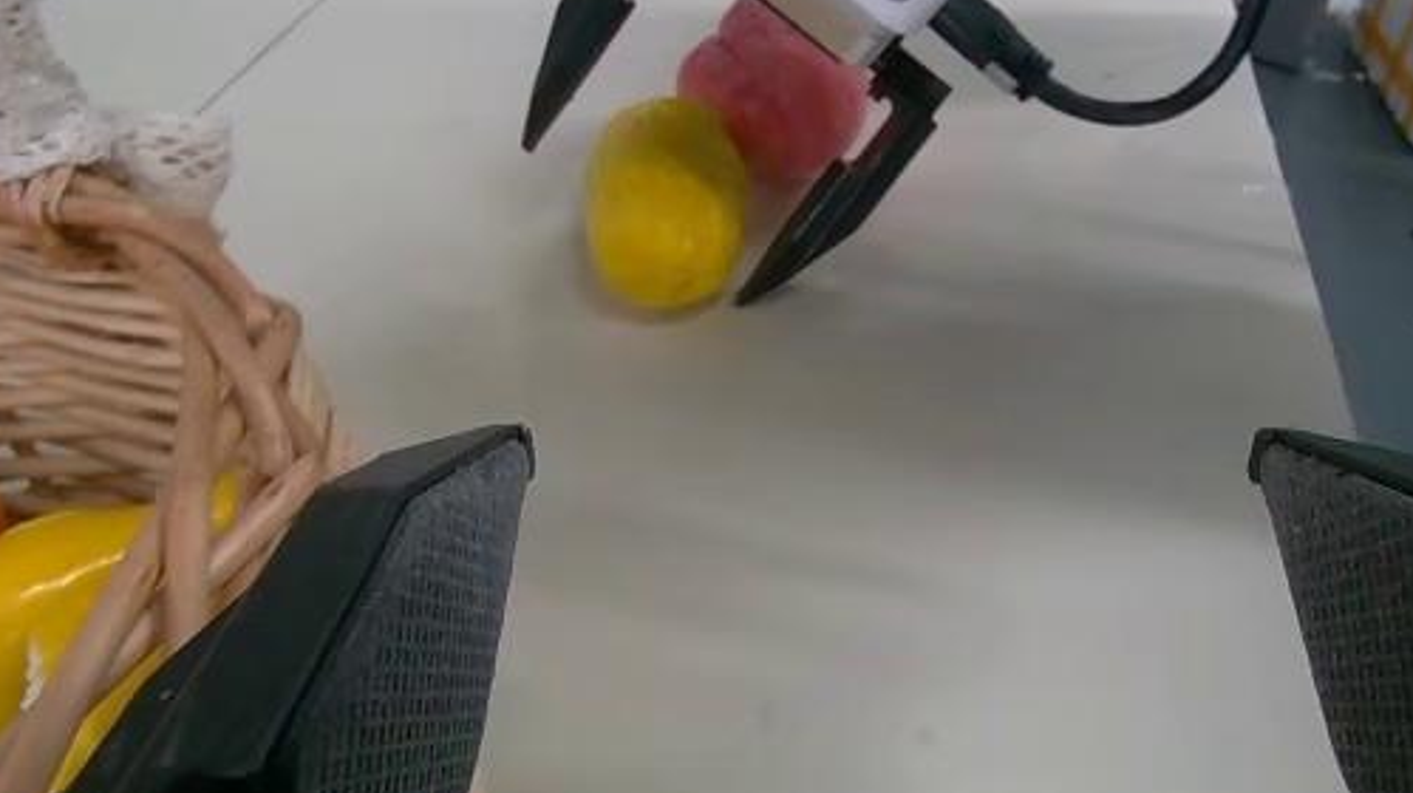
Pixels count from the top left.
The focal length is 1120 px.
**Which is farther away in this picture, the basket at (75, 327) or the lemon at (666, 177)? Reply in plain English.**
Of the two, the basket at (75, 327) and the lemon at (666, 177), the farther is the lemon.

**For a two-finger grasp, how wide is the lemon at (666, 177)? Reply in plain English.**
A gripper closing on the lemon at (666, 177) needs an opening of about 4.3 centimeters.

